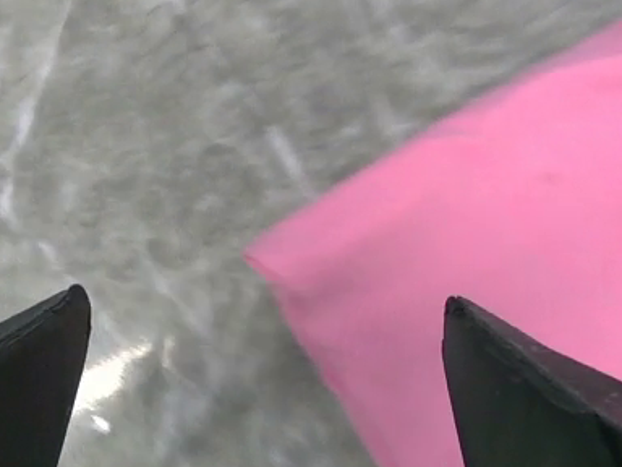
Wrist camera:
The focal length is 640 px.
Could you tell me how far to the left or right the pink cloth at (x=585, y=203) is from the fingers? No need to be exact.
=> right 17 cm
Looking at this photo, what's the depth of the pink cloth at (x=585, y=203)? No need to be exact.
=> 35 cm
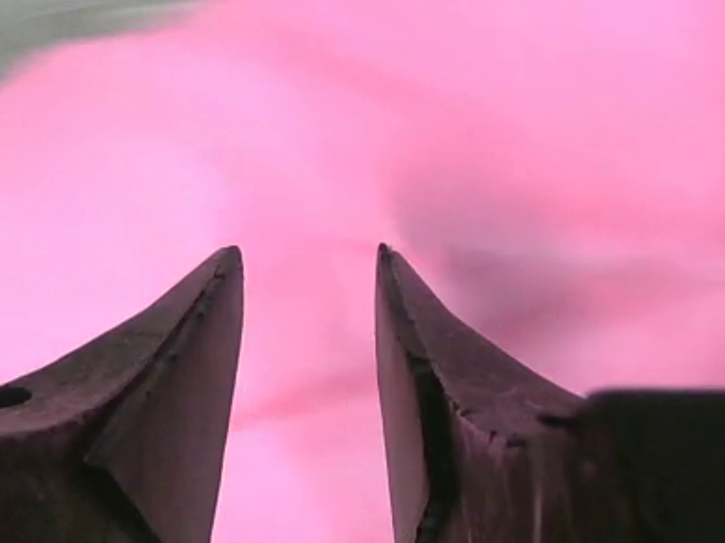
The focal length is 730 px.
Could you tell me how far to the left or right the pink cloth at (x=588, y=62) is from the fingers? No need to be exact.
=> right 8 cm
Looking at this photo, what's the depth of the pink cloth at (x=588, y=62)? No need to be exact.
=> 22 cm
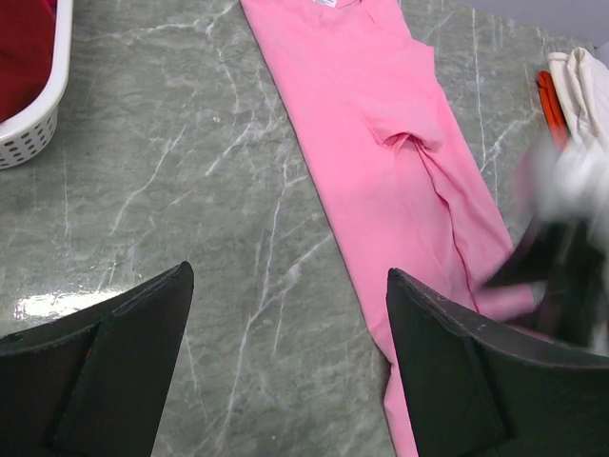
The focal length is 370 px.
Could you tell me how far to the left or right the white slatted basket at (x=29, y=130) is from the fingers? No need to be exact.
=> left 18 cm
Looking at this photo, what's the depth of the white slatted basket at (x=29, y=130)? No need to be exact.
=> 25 cm
